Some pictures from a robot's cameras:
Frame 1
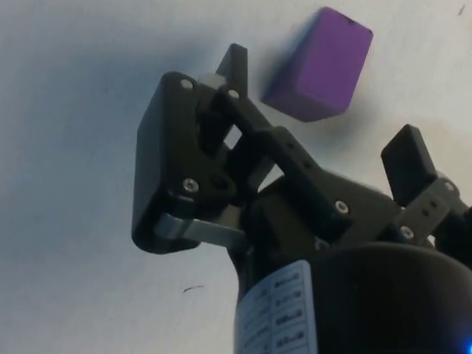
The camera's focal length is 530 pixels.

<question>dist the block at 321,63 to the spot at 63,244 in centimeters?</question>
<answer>20.7 centimetres</answer>
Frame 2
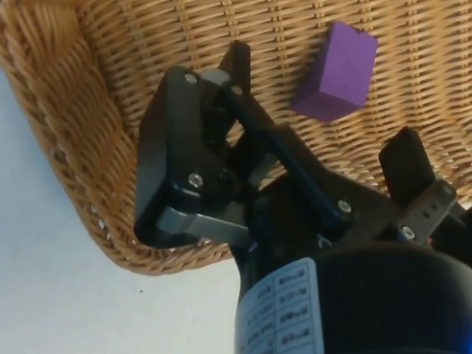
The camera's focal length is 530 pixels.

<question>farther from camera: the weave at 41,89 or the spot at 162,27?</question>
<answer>the spot at 162,27</answer>
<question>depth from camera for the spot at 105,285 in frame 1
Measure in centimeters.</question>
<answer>37.3 centimetres</answer>
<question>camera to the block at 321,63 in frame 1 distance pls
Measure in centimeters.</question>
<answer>23.8 centimetres</answer>
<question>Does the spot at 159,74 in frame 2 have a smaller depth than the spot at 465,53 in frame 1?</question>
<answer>no</answer>
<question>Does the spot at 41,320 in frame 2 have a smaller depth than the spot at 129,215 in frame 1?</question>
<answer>no</answer>
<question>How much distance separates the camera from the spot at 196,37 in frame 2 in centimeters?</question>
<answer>30.3 centimetres</answer>
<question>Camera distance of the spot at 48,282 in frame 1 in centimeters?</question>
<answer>36.9 centimetres</answer>
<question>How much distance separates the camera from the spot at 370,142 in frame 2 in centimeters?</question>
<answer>34.9 centimetres</answer>
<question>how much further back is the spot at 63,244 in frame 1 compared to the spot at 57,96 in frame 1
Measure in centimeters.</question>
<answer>7.2 centimetres</answer>
